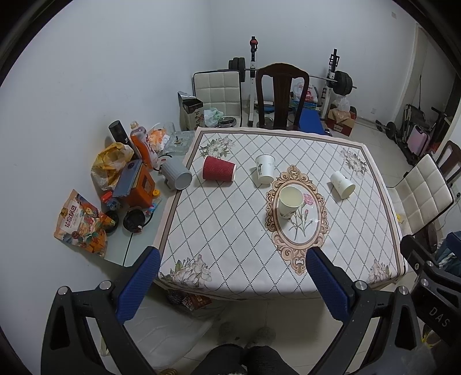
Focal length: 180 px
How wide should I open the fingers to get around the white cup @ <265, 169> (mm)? 64 millimeters
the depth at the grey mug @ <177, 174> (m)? 0.591 meters
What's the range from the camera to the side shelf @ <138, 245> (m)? 0.524 meters
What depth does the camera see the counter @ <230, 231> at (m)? 0.543 meters
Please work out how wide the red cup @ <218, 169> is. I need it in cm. 11.1 centimeters
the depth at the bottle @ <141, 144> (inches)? 24.0 inches
